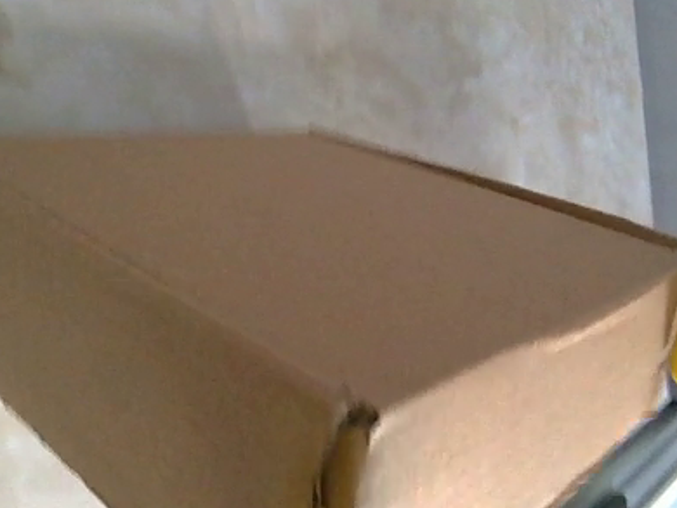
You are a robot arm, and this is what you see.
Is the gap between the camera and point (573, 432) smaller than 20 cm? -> Yes
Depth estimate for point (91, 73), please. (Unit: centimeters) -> Approximately 23.2 cm
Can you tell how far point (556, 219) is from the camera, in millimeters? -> Approximately 200 mm
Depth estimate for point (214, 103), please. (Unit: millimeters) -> Approximately 270 mm
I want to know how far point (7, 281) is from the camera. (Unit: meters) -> Approximately 0.145 m
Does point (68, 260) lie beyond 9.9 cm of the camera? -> Yes
